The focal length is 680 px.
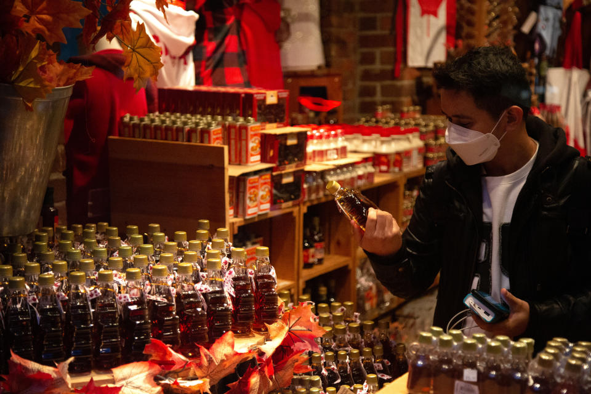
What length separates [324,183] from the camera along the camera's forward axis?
3.58 metres

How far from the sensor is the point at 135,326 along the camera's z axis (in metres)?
1.58

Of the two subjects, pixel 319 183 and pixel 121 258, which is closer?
pixel 121 258

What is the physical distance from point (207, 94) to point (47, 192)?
38.8 inches

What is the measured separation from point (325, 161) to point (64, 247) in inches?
78.6

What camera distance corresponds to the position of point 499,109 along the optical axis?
2.12m

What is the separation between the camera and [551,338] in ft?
6.58

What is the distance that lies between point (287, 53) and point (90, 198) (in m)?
2.06

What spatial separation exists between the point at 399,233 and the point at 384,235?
0.27 ft

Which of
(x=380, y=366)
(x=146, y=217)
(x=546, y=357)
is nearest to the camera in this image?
(x=546, y=357)

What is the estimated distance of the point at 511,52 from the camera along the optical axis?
7.27 feet

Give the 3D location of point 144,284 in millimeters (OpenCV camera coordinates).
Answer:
(-365, 213, 1656)

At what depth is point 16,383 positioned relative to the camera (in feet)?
4.69

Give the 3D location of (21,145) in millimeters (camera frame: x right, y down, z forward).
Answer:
(-618, -116, 1537)

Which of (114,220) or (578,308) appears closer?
(578,308)

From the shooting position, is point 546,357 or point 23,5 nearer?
point 546,357

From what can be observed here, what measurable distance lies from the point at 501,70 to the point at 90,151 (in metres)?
1.76

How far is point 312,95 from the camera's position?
5.12m

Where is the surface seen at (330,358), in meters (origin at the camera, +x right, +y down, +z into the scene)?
(0.11, 0.51, 2.16)

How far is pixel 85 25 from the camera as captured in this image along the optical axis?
168cm

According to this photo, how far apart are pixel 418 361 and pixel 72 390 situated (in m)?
0.73

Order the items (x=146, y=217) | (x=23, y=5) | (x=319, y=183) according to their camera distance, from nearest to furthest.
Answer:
(x=23, y=5) < (x=146, y=217) < (x=319, y=183)

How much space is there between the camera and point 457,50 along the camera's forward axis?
5.83m
